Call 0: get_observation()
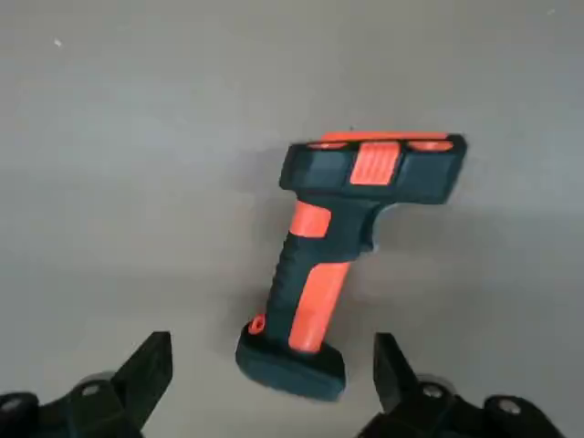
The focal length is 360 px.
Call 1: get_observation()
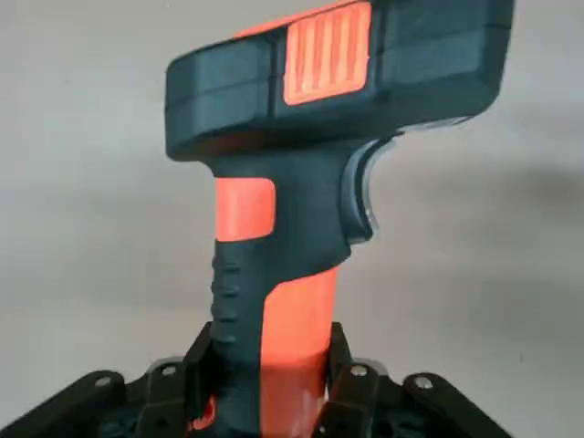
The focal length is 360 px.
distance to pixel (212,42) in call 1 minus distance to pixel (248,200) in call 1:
29.6 centimeters
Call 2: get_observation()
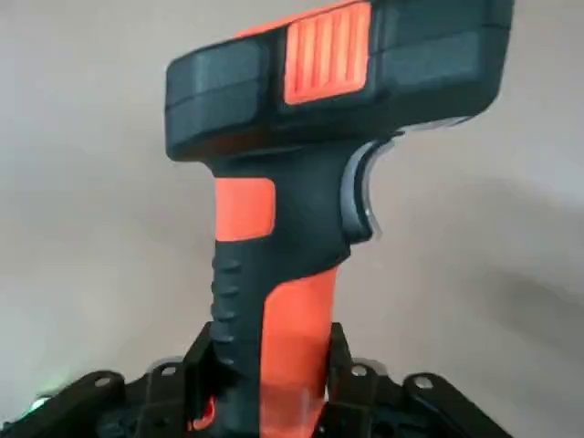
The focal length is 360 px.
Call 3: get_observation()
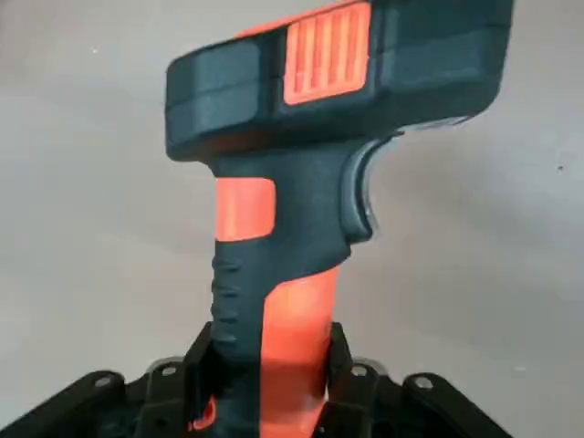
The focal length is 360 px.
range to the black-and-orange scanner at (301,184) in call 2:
10.7 centimeters
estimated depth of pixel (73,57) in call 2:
52.9 centimeters
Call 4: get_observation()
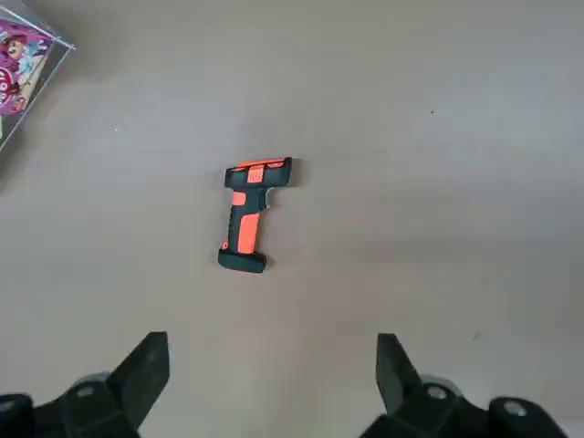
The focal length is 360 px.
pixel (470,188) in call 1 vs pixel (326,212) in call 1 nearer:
pixel (326,212) in call 1
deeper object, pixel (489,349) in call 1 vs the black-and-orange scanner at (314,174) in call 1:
pixel (489,349) in call 1
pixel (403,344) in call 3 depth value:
40.4 centimeters
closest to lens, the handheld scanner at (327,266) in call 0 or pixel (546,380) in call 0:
the handheld scanner at (327,266) in call 0
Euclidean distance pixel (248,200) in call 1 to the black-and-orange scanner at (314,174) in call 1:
2.3 centimeters
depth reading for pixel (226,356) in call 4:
63.6 centimeters
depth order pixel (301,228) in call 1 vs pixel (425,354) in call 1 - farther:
pixel (425,354) in call 1
